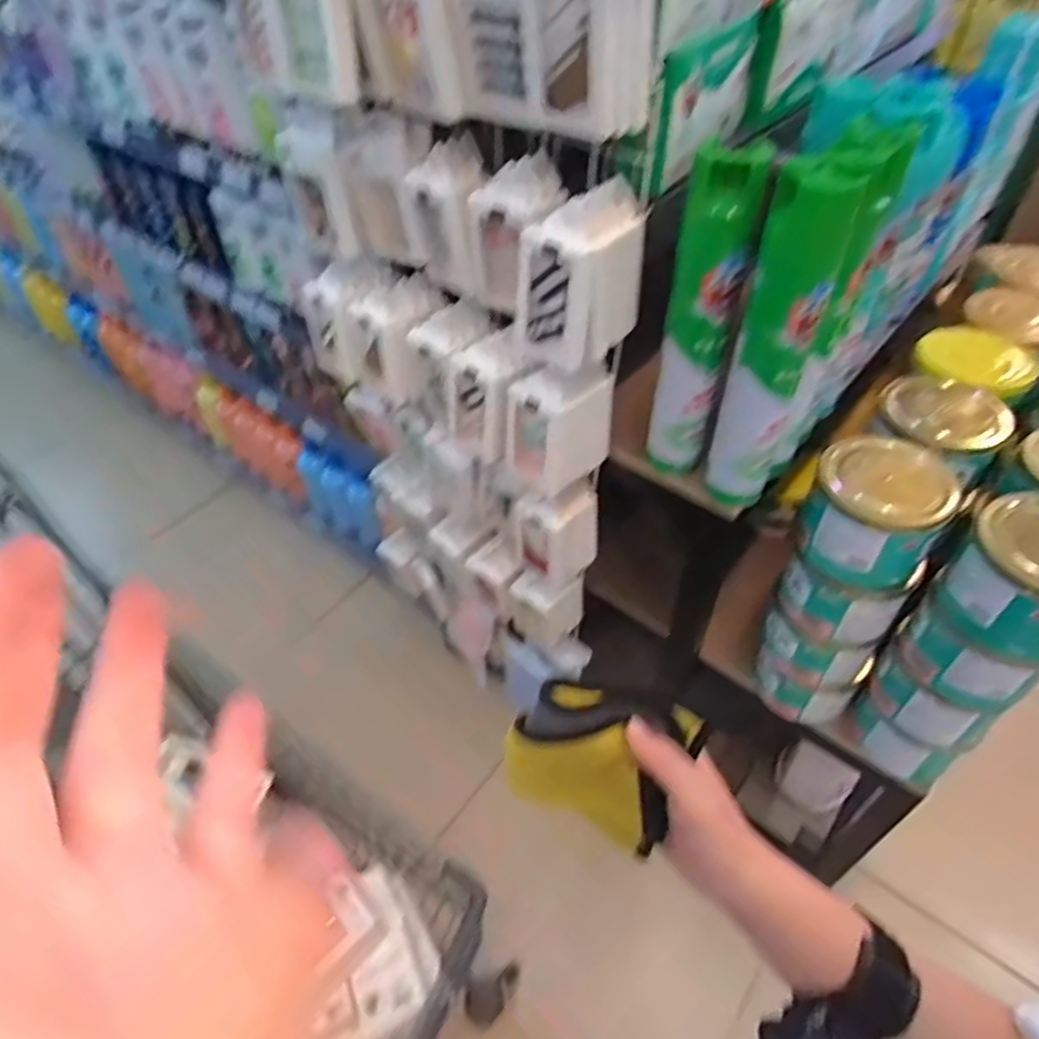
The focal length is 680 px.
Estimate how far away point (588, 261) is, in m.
0.609
